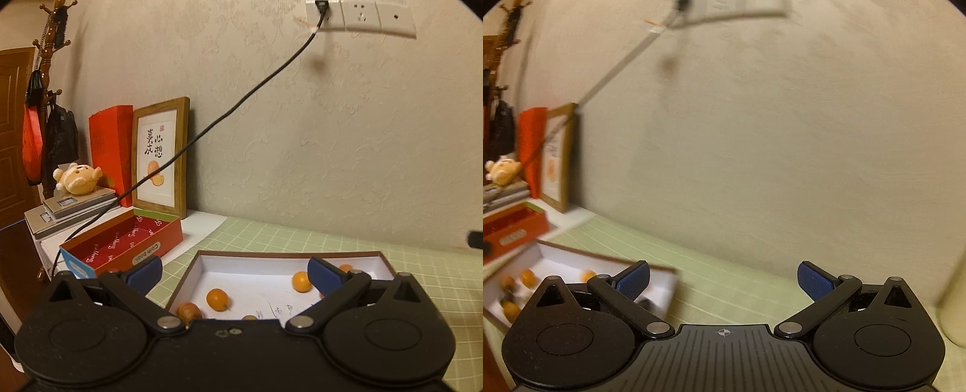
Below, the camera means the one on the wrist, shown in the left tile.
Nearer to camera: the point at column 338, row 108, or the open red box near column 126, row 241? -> The point at column 338, row 108
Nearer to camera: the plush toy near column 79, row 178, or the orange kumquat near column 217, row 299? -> The orange kumquat
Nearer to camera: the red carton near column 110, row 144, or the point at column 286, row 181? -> The point at column 286, row 181
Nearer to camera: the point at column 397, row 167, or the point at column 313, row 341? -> The point at column 313, row 341
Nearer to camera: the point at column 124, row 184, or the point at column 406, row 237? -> The point at column 406, row 237
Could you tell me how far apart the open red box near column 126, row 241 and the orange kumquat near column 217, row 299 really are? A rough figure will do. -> Approximately 13 in
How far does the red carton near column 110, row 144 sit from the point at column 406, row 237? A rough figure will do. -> Approximately 37 in
